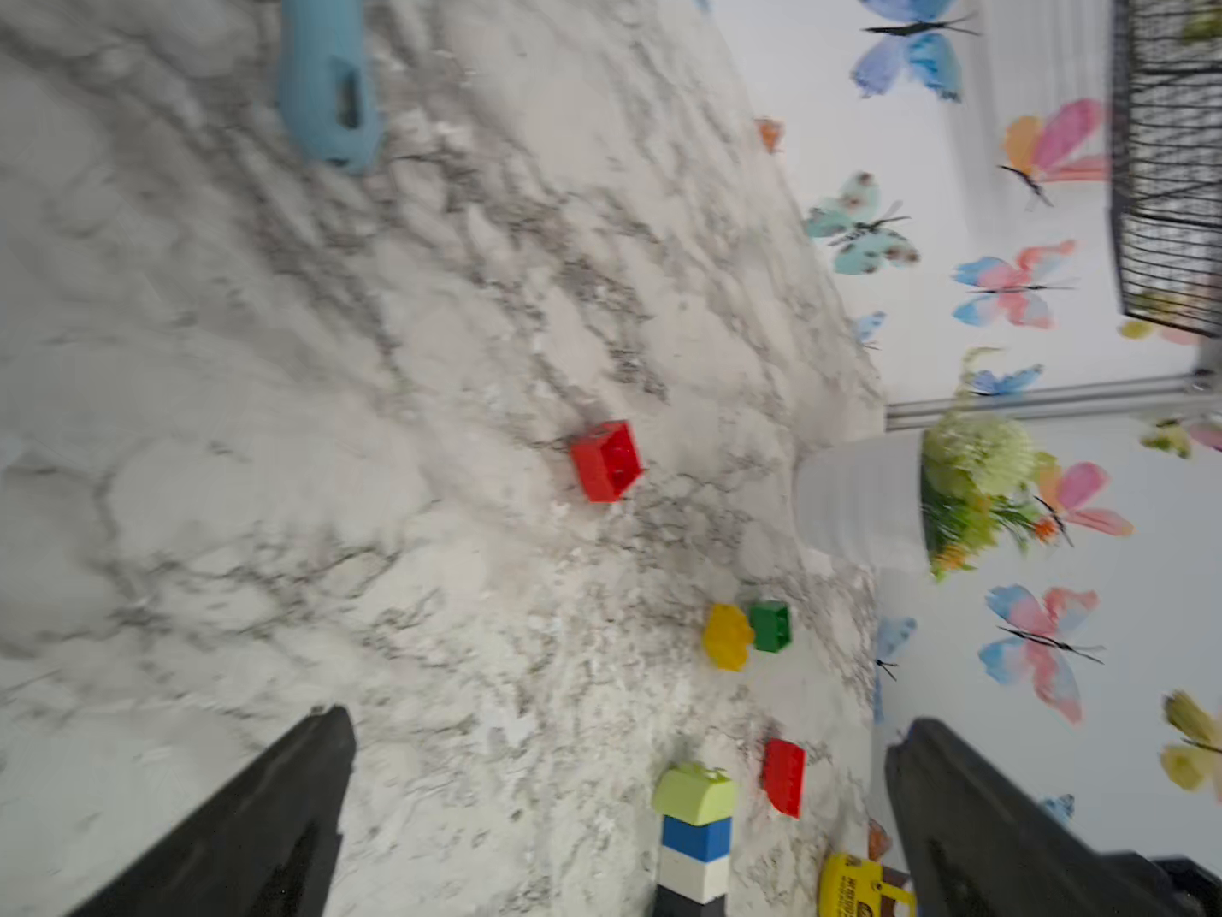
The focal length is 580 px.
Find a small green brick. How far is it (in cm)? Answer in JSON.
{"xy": [697, 794], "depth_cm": 33.9}
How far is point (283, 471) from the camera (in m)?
0.20
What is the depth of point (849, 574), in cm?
69.3
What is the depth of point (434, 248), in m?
0.26
